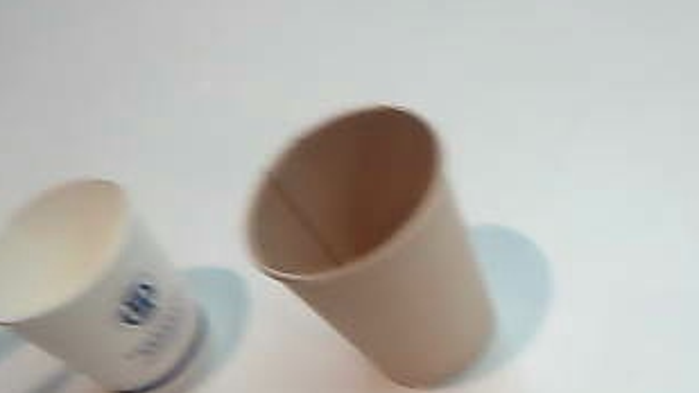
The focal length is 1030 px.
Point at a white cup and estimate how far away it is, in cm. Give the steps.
Location: (100, 321)
Edges: (5, 226), (203, 340)
Apparent size = sqrt((203 - 5)^2 + (340 - 226)^2) = 228 px
Actual size: about 9.5 cm
Depth = focal length * actual size / apparent size = 1030 * 9.5 / 228 = 42.9 cm
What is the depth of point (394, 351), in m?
0.373
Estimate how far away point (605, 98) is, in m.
0.454
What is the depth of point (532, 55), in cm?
49.0
